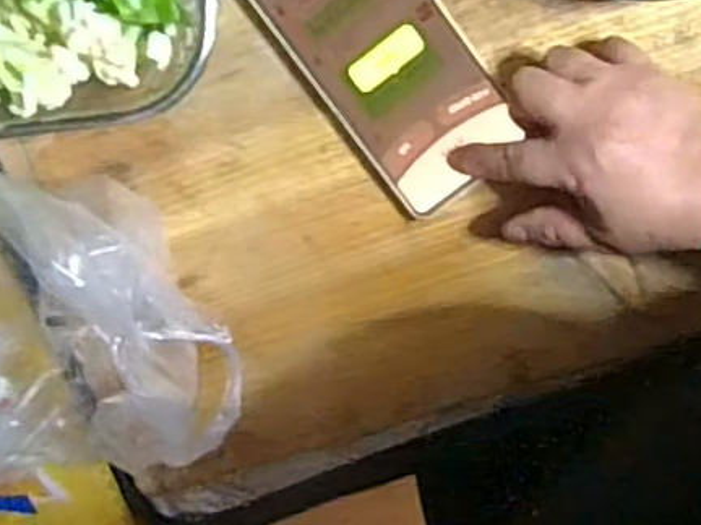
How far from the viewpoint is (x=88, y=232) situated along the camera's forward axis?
1.420 ft

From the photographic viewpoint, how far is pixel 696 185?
0.411m

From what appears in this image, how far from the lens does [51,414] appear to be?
1.723 ft

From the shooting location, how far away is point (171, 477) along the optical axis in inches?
22.30

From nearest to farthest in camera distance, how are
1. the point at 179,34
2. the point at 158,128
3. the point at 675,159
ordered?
the point at 675,159
the point at 179,34
the point at 158,128

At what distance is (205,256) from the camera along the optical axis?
20.51 inches

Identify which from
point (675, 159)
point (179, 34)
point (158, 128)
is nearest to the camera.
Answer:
point (675, 159)

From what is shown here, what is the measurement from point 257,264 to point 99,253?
0.365ft

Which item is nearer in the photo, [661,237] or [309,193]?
[661,237]

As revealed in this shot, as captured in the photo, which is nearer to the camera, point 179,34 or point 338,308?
point 179,34

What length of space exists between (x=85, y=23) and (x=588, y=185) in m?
0.247

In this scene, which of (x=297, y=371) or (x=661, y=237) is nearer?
(x=661, y=237)

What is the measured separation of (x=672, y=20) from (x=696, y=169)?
9.8 cm

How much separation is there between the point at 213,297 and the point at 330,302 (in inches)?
2.53

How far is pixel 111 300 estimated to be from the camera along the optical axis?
0.416 meters

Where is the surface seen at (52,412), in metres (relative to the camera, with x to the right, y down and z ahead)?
(-0.161, 0.083, 0.526)

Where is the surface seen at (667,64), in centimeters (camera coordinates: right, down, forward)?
(16.3, -10.2, 47.0)

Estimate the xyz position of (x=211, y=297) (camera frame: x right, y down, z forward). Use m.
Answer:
(-0.076, 0.020, 0.526)

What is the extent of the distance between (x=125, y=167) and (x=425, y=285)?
175 millimetres

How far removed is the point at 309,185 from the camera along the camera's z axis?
513mm

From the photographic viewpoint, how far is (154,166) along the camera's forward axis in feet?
1.709

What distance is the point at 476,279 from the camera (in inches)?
19.91

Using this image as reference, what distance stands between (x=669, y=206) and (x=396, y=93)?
0.500ft
